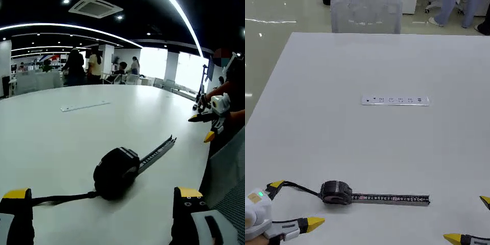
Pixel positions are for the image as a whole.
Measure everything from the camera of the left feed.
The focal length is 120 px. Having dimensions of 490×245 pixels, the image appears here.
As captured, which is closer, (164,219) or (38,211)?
(38,211)

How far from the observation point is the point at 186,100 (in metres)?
1.25

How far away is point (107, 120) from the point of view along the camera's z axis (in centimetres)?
47.2

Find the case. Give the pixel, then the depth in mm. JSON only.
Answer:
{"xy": [116, 170], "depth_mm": 172}

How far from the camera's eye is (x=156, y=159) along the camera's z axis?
0.30 meters

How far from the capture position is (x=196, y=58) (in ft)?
13.83

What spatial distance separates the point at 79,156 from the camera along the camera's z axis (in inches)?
10.64

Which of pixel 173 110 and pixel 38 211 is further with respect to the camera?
pixel 173 110

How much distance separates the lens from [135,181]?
0.23 m

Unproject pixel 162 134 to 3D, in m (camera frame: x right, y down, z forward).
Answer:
(0.146, 0.043, 0.428)

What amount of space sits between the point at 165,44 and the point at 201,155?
6.44 metres

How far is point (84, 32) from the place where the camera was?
13.308 ft

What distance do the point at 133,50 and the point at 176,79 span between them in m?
2.93

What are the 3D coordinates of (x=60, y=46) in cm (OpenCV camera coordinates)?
(-317.3, -423.3, 499.6)

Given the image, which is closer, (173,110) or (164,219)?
(164,219)

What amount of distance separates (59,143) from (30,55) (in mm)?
7190

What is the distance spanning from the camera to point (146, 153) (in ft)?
1.05

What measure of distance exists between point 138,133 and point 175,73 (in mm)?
5840
